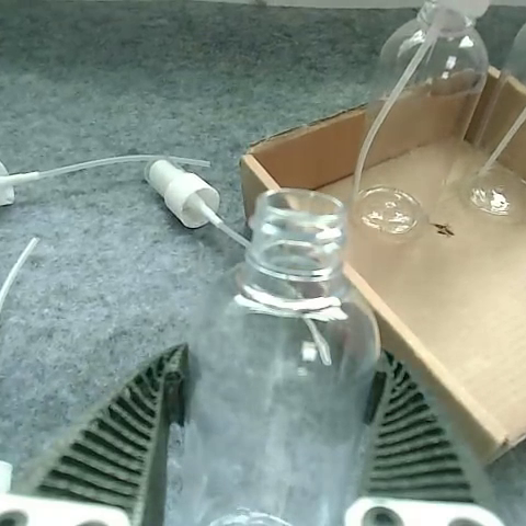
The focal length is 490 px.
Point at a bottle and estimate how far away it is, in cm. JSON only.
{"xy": [285, 342], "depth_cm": 10.2}
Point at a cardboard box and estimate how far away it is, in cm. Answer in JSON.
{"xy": [488, 306], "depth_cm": 22.1}
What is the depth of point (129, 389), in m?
0.104
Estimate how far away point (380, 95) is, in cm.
19.9
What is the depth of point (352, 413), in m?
0.109
